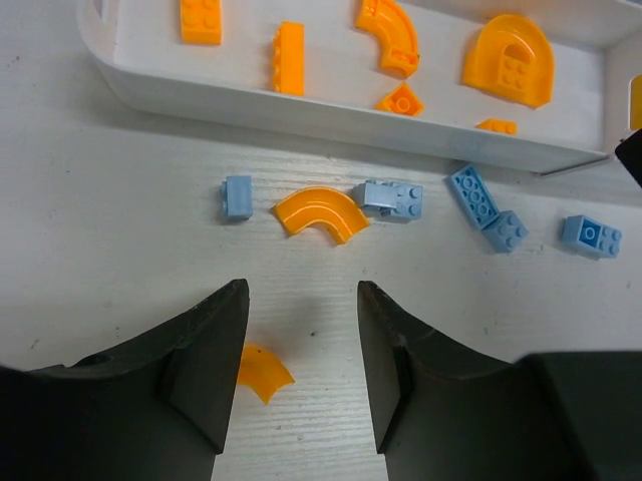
the small blue lego seen at (587, 235) offset from the fingertips along pointing direction (mm): 56
end effector to the white tray seen at (344, 52) axial (mm): 106
the small blue lego seen at (587, 235) left-right relation to gripper: right
